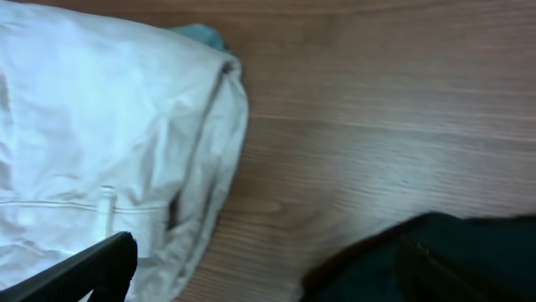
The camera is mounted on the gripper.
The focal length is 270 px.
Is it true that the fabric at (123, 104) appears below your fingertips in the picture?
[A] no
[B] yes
[A]
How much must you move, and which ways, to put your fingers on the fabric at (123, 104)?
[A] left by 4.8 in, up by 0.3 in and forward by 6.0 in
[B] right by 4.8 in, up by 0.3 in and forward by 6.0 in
[A]
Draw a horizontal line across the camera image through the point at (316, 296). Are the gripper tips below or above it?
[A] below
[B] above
[B]
